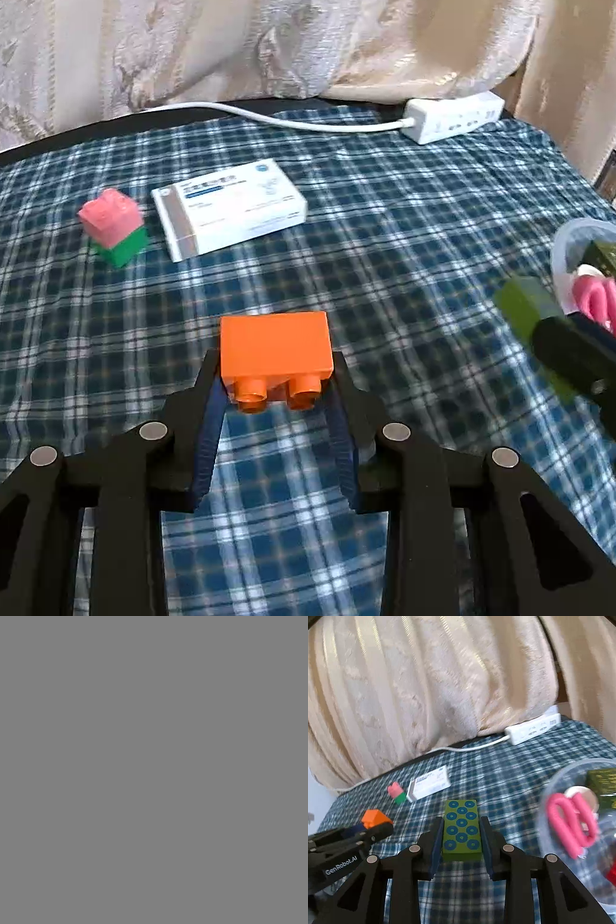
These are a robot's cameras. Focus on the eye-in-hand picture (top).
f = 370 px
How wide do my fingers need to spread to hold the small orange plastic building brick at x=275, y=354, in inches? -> roughly 1.2 inches
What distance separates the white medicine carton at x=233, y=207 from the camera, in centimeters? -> roughly 25.2 centimeters
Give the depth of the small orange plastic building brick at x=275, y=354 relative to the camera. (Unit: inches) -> roughly 3.9 inches
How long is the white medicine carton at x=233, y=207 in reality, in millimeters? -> roughly 100 millimeters
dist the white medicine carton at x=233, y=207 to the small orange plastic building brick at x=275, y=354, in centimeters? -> roughly 16.8 centimeters
